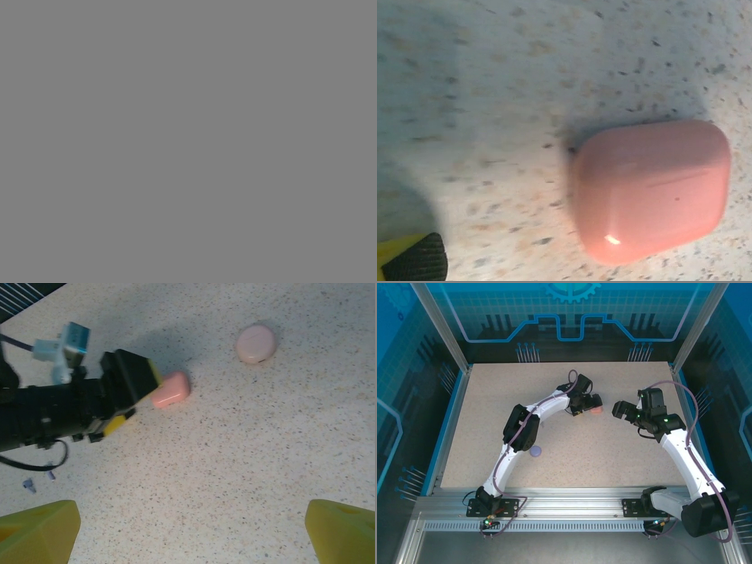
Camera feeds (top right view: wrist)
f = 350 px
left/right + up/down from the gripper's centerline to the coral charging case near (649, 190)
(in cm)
1.3 centimetres to the right / 0.7 centimetres up.

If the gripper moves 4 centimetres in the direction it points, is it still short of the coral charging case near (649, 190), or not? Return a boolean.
False

